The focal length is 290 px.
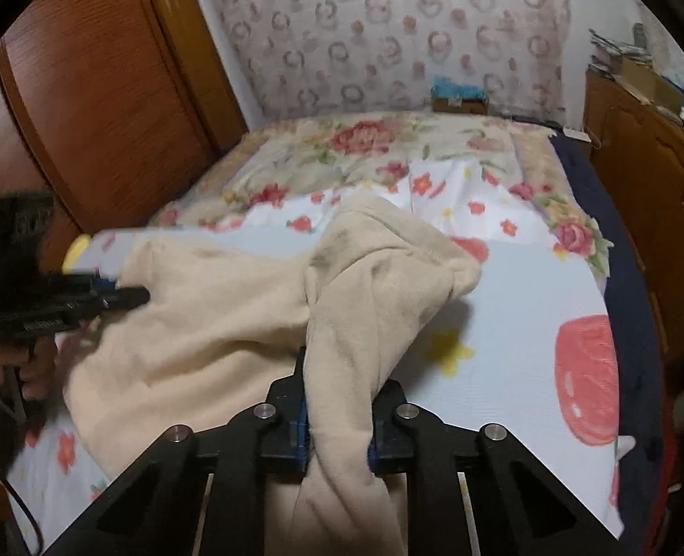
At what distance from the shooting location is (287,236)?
24.3 cm

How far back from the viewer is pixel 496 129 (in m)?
0.89

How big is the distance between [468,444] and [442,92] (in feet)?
5.84

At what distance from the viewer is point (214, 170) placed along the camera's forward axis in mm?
1038

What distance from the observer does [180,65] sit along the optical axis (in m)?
0.87

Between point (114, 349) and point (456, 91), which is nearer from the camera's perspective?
point (114, 349)

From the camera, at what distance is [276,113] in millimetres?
1936

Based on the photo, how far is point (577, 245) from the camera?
1.549ft

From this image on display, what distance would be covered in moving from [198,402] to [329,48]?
6.620ft

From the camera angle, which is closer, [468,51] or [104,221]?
[104,221]

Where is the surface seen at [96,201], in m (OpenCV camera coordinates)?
(-0.842, -0.270, 0.708)

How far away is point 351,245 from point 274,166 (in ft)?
3.20

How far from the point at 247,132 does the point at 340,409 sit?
7.768 feet

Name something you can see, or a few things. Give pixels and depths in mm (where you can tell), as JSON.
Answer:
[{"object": "printed sheet", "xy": [515, 301], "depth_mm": 154}, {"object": "wooden wardrobe", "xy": [94, 85]}, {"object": "garment", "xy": [225, 320], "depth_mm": 149}, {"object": "padded headboard", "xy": [384, 34]}]

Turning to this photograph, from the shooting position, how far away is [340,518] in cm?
6.6

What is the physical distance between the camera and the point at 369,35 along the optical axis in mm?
1304

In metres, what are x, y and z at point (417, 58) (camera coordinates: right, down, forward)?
(0.465, -1.322, 1.340)

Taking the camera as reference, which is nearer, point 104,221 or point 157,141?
point 104,221
